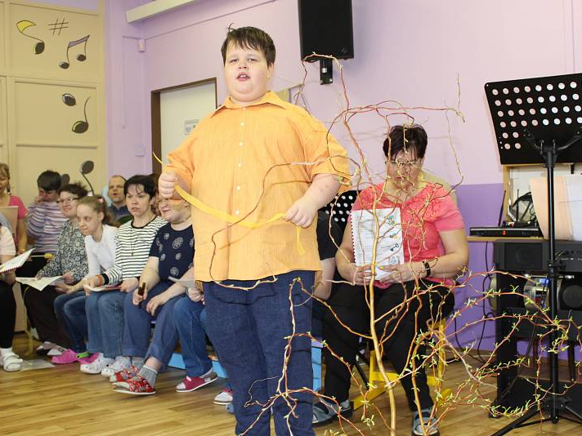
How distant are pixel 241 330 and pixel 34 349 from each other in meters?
3.37

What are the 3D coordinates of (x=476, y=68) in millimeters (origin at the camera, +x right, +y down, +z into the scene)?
(1150, -927, 4522)

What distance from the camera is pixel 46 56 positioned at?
6.78 metres

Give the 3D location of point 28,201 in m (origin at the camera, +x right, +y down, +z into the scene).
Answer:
(-2.42, -0.15, 6.69)

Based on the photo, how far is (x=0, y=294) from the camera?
4.31m

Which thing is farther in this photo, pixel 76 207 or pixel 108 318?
pixel 76 207

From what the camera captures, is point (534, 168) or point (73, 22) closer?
point (534, 168)

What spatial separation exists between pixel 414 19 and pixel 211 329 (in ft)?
11.3

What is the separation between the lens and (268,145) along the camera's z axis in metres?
1.97

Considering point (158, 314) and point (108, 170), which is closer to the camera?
point (158, 314)

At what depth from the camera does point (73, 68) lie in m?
6.95

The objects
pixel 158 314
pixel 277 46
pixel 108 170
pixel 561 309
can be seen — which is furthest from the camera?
pixel 108 170

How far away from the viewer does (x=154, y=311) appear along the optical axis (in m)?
3.74

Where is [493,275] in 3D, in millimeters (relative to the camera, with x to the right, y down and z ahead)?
(1028, 293, 3700)

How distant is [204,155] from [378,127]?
3223 mm

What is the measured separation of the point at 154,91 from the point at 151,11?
79 centimetres

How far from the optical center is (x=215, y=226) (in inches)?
78.2

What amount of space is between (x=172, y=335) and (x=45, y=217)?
7.83ft

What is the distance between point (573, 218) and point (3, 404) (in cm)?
271

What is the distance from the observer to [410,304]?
2816mm

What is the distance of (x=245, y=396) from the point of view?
2049 mm

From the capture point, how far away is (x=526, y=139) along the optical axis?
276cm

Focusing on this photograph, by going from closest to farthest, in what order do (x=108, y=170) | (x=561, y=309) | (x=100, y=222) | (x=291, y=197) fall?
(x=291, y=197) < (x=561, y=309) < (x=100, y=222) < (x=108, y=170)
